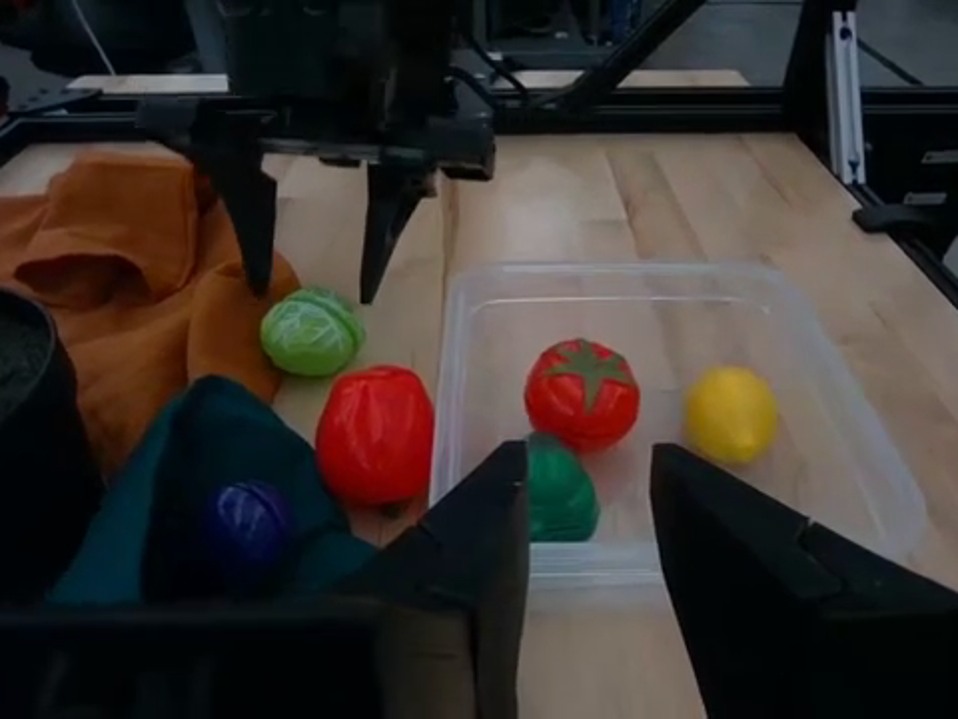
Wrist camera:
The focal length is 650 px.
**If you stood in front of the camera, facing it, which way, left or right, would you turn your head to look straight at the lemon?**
Left

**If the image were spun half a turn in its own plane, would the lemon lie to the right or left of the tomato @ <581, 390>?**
Left

